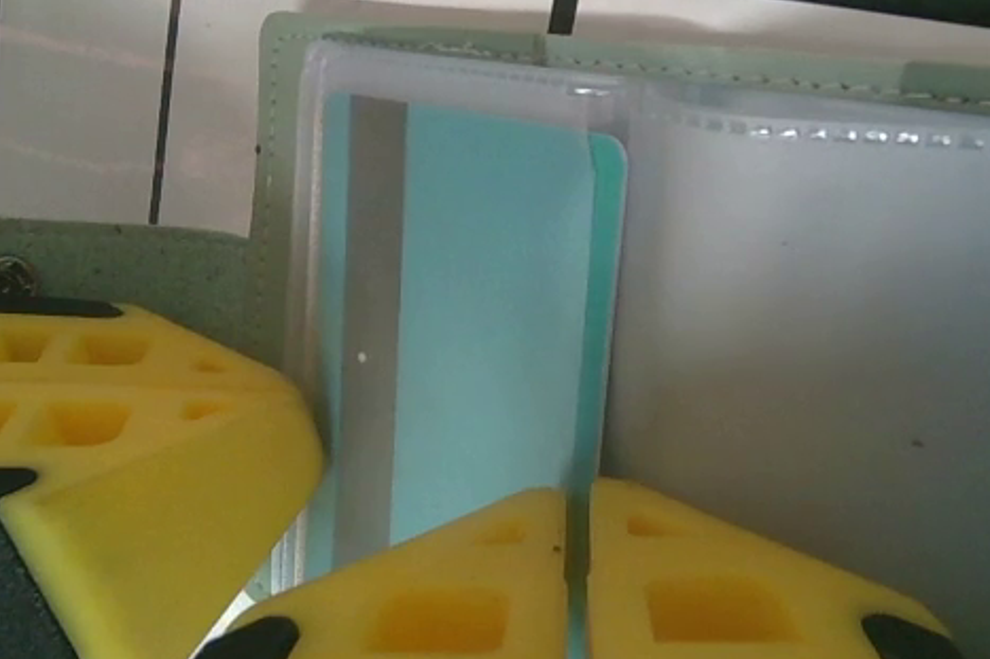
How far is the teal card near 475,318 from where the picture was taken (cm)? A rough figure will do. Digits only.
=> 10
Do you need to move left to be aligned with the teal card near 475,318?
=> Yes.
wrist cam says up or down from the gripper's centerline for the teal card near 475,318?
=> up
